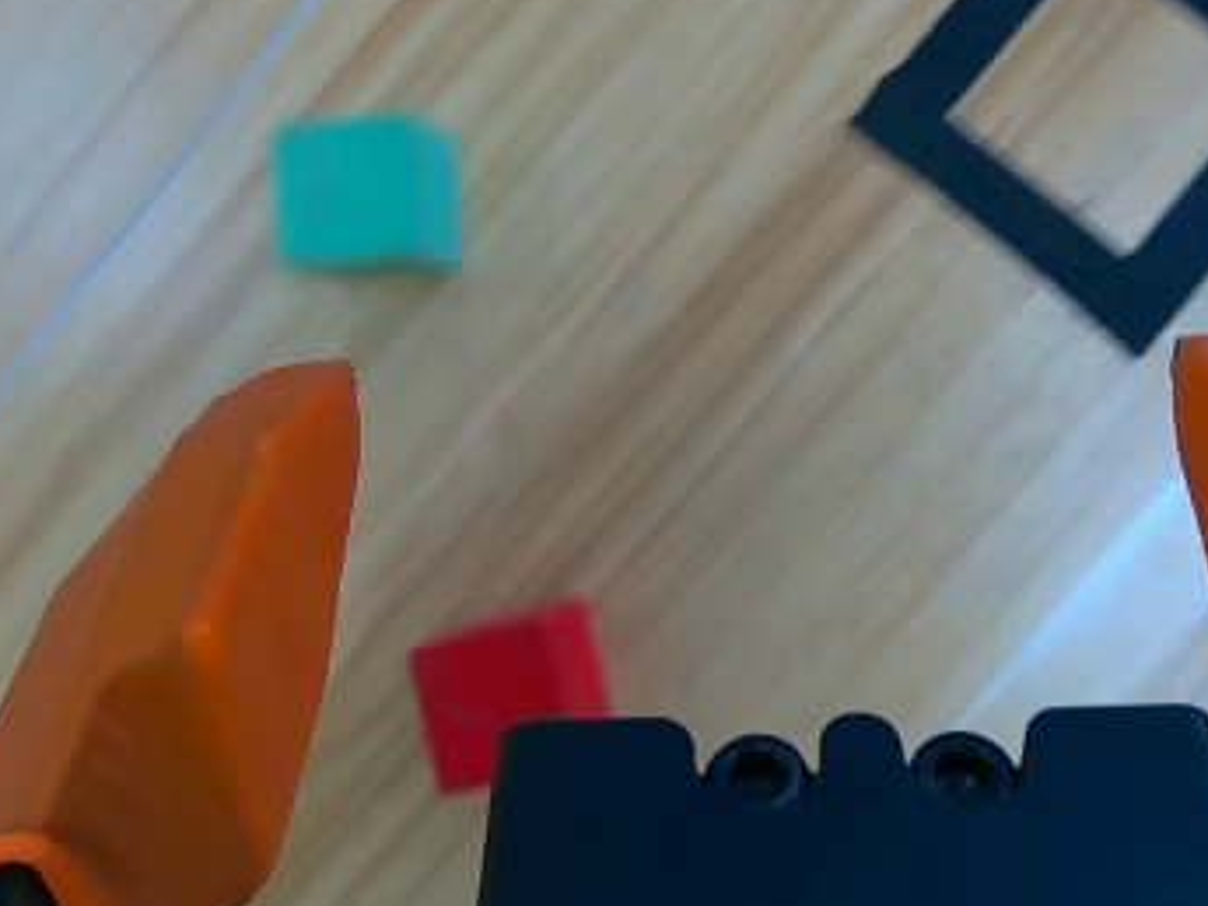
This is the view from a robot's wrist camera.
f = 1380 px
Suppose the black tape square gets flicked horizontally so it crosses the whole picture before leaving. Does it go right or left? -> left
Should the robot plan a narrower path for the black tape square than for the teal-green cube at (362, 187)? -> no
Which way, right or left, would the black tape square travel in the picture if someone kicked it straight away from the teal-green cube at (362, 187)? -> right
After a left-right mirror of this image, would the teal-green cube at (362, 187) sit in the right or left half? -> right
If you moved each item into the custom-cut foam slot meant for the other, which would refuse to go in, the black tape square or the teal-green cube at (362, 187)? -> the black tape square
